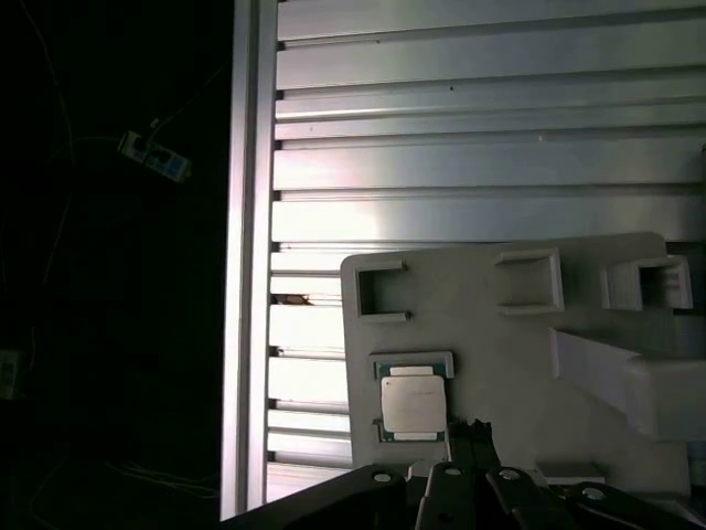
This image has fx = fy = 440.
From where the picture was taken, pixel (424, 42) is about 32.2 cm away.
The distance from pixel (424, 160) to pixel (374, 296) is 10.5 cm.
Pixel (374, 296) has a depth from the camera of 31.3 cm.
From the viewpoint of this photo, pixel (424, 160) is 31.8 cm away.
